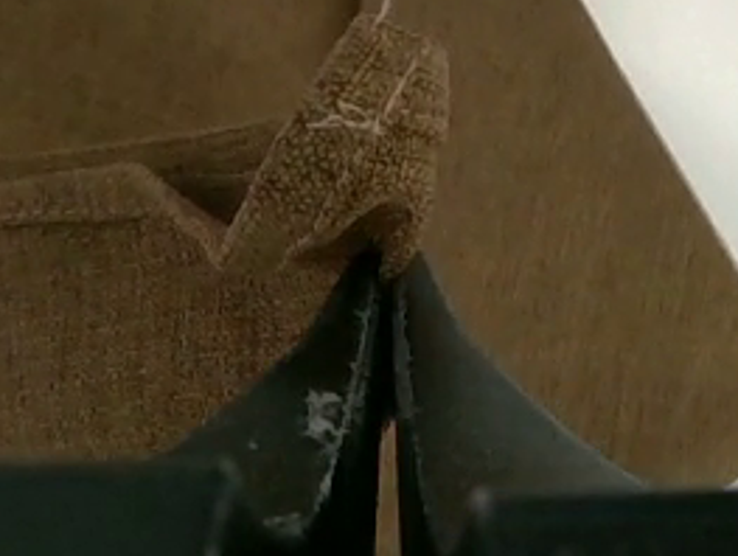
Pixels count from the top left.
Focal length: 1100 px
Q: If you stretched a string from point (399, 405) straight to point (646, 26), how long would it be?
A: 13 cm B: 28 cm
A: B
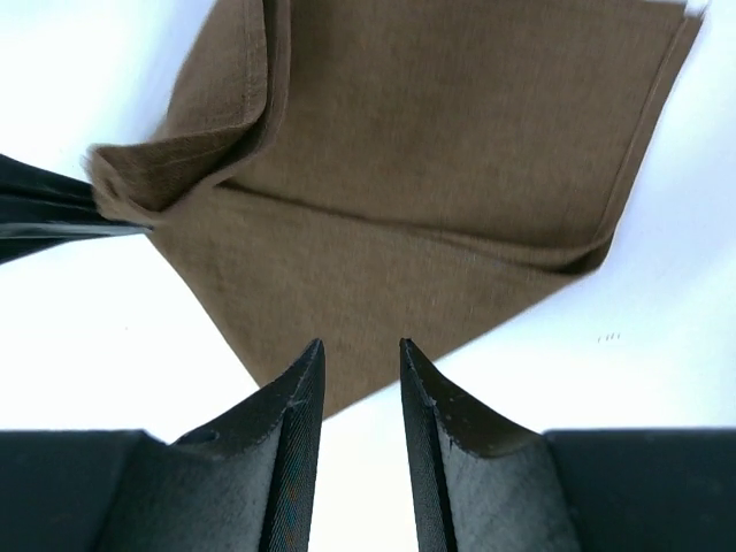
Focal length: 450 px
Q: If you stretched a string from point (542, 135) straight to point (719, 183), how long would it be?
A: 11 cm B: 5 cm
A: A
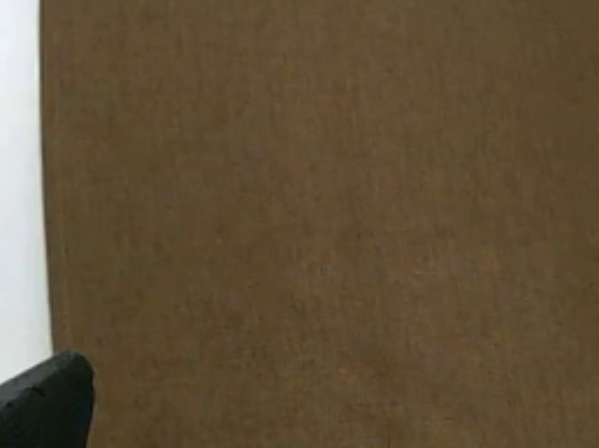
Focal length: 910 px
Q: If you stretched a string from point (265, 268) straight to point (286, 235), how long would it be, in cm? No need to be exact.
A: 2 cm
